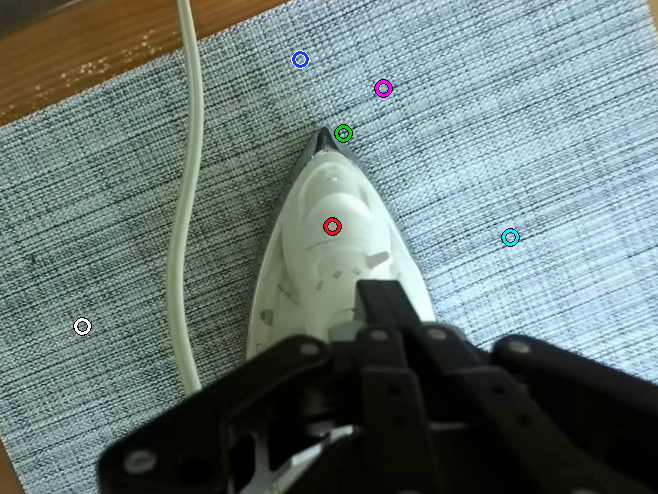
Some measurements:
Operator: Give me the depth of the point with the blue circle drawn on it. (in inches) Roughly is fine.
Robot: 11
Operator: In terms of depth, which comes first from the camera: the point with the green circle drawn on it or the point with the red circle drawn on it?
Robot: point with the red circle drawn on it
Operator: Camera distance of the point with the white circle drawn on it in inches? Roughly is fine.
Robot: 12
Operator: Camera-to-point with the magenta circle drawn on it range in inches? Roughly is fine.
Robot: 11
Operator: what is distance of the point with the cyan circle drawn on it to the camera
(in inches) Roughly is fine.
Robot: 12
